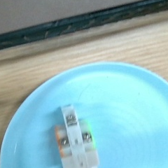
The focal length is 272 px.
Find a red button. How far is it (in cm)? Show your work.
Pixel: (78, 154)
Opposite edges: (60, 156), (96, 148)
Size in the image = sqrt((96 - 60)**2 + (156 - 148)**2) = 37 px
True size ~ 3.0 cm
Distance = focal length * true size / size in the image = 272 * 3.0 / 37 = 22.1 cm
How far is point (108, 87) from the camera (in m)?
0.246
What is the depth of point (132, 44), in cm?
24.1
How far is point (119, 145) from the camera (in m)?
0.263
